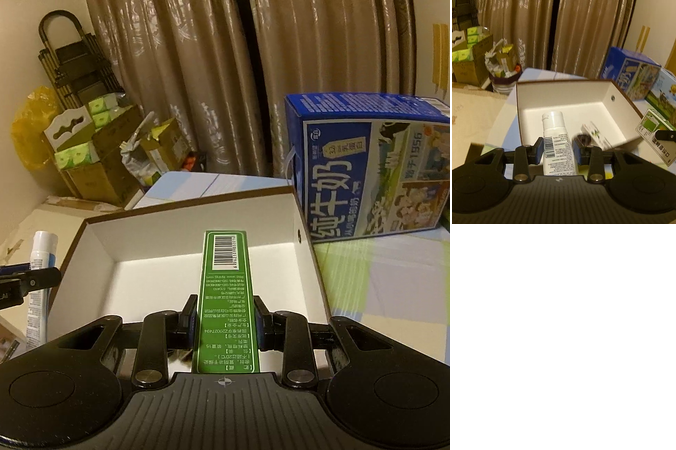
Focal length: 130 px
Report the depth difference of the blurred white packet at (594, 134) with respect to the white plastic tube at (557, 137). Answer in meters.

Approx. 0.233m.

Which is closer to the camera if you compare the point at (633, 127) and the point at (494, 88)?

The point at (633, 127).

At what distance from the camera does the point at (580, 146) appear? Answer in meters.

Approx. 0.112m.

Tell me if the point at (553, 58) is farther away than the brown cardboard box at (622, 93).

Yes.

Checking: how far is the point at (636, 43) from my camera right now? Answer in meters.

Approx. 0.894m.

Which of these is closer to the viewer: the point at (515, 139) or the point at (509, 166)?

The point at (509, 166).

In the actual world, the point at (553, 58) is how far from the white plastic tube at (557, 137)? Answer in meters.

Approx. 1.479m.

